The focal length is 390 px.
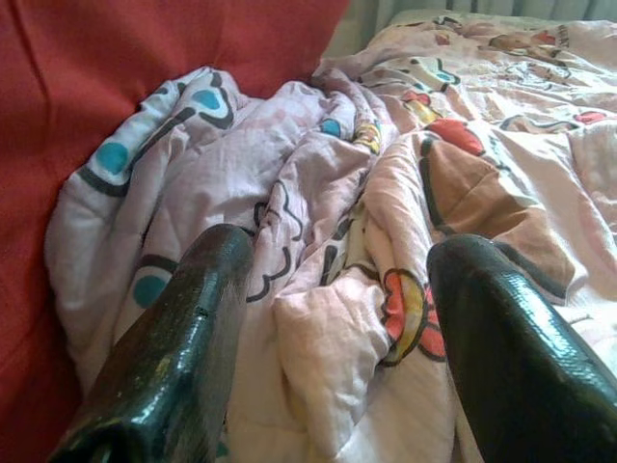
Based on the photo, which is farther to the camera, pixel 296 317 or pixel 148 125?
pixel 148 125

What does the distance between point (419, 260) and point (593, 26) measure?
40.82 inches

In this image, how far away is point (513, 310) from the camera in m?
0.07

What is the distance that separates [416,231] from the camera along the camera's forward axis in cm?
31.0

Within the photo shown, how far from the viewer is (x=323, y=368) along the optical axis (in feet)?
0.81

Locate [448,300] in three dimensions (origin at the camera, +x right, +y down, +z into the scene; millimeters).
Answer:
(33, 16, 90)

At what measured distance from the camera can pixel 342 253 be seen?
0.33m

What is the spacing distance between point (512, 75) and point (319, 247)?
70.9cm

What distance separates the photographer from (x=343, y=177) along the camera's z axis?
0.38 m

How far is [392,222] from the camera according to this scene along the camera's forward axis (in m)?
0.32

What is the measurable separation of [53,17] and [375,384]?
0.29 m

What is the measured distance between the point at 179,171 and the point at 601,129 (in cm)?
46.6

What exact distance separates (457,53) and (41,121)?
0.91 metres

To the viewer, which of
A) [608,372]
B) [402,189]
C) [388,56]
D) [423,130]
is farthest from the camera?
[388,56]

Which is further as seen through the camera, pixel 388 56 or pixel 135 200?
pixel 388 56

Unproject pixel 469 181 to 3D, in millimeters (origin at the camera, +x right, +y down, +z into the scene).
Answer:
(144, -44, 345)

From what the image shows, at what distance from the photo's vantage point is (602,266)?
0.36m

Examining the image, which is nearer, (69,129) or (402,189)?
(69,129)

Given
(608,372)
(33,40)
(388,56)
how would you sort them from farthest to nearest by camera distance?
1. (388,56)
2. (33,40)
3. (608,372)

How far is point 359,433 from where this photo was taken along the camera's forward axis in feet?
0.80

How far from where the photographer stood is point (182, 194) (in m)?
0.31

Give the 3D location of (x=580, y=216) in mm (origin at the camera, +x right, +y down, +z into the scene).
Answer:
(276, -15, 388)

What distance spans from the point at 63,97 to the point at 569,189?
455mm
